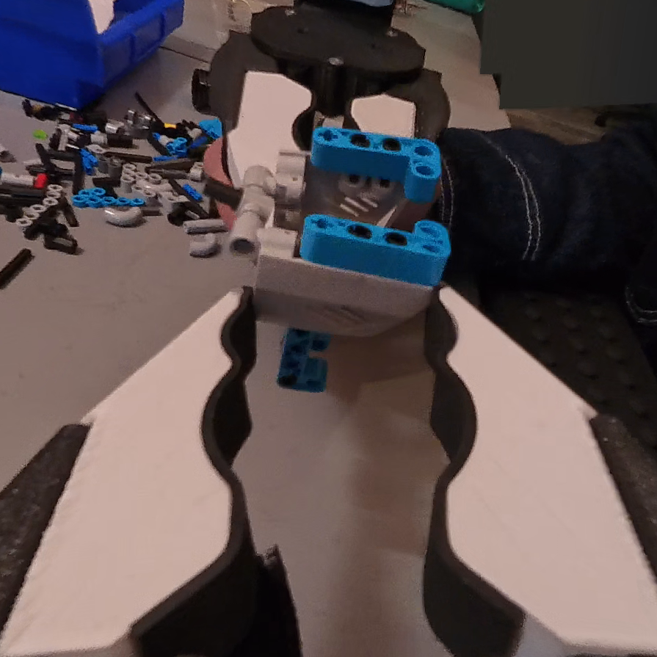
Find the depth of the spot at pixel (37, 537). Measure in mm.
Relative to the camera, the spot at pixel (37, 537) sits at a depth of 74 millimeters.

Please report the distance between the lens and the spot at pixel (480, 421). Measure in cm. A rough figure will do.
The spot at pixel (480, 421) sits 9 centimeters from the camera.

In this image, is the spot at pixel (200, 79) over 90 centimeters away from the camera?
no

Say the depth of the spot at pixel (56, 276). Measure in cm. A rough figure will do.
In this image, the depth of the spot at pixel (56, 276) is roughly 30 centimeters.

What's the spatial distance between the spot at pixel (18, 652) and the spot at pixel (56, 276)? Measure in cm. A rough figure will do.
The distance of the spot at pixel (18, 652) from the spot at pixel (56, 276) is about 27 centimeters.

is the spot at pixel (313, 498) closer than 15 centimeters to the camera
no

